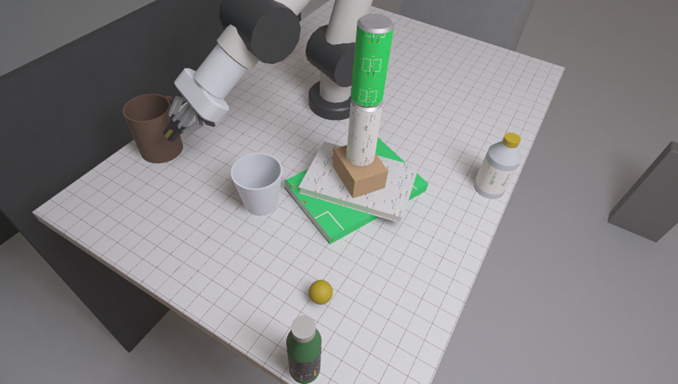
the bottle near (498,167) depth (from camera) (cm) ... 80.2
point (489,174) camera depth (cm) ... 82.6
the can near (371,58) distance from lens (cm) ... 61.3
the box near (359,175) z-depth (cm) ... 76.8
d(the mug near (153,129), the bottle near (498,167)) (cm) ... 66.7
camera range to the mug near (153,129) (cm) ... 82.0
range to point (153,58) (cm) ... 107.6
distance point (153,58) to the can near (371,58) (cm) ... 71.3
